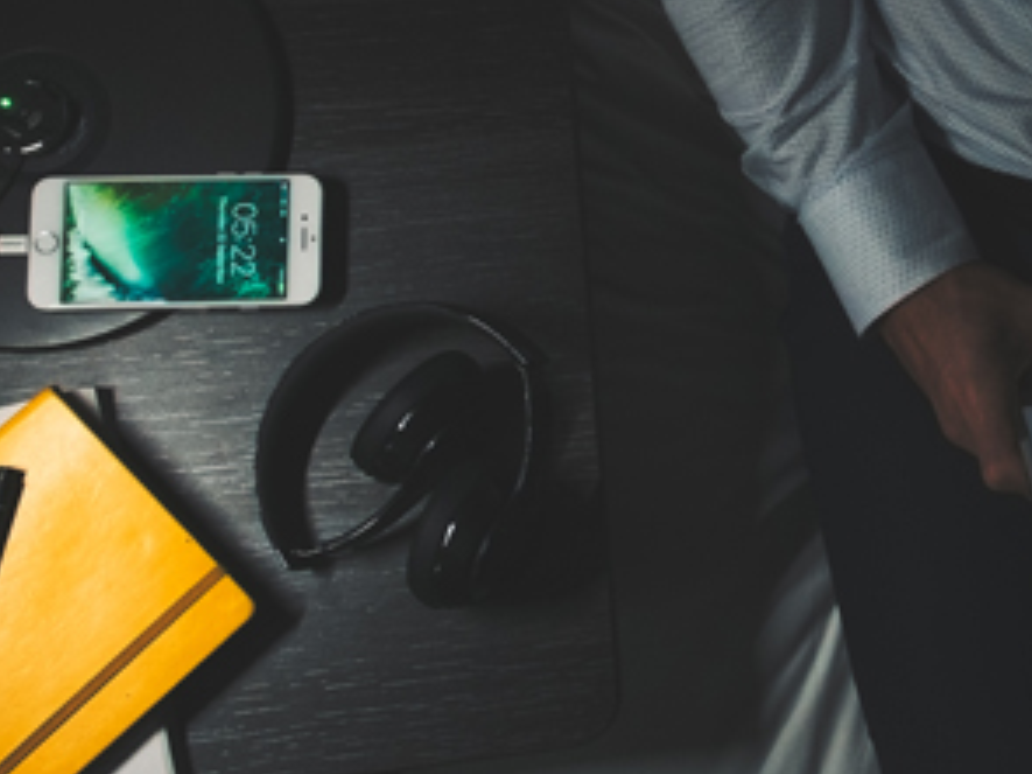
please estimate depth for the point at (68, 530)
Report lengths in cm. Digits only.
Answer: 64.0
How much further from the camera does the shirt cuff at pixel (886, 232) appear to be than the black over-ear headphones at pixel (414, 453) in cm? Digits only.
Answer: 12.2
how far is it the headphone headband at pixel (323, 397) to the yellow notebook at pixel (26, 667)
Report lengths in cm. Digits only.
Answer: 18.6
what is distance between the point at (68, 530) and the shirt cuff at pixel (886, 232)
Report lengths in cm. Digits only.
Answer: 45.3
how far away is the point at (491, 78) from the camera in this shot
Report lengths in cm. Digits only.
Answer: 71.6
